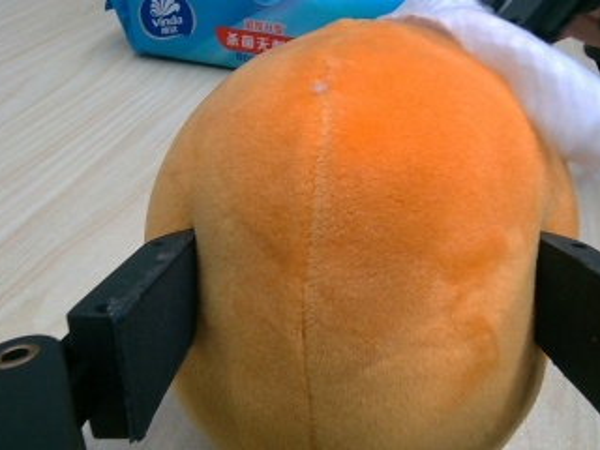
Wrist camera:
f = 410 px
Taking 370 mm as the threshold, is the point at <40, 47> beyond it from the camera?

no

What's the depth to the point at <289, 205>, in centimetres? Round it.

7

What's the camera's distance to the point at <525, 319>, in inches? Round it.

3

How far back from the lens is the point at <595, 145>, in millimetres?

97

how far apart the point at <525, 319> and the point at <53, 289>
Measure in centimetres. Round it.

16

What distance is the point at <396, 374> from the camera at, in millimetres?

64

